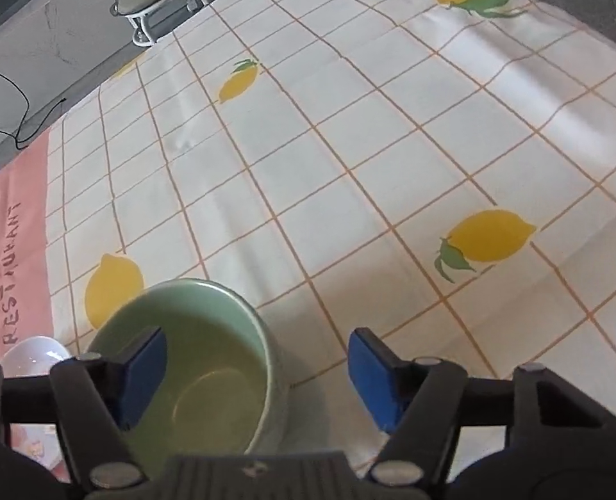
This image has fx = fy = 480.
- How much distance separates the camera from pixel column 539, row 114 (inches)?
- 9.6in from the camera.
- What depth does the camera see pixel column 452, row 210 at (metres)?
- The camera is 0.238m from pixel column 452, row 210.
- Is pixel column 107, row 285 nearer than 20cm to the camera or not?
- no
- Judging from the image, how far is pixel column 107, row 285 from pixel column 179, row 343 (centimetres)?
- 11.1cm
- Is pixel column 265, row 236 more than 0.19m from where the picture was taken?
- yes
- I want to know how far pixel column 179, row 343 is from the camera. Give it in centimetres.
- Roughly 21.8cm.
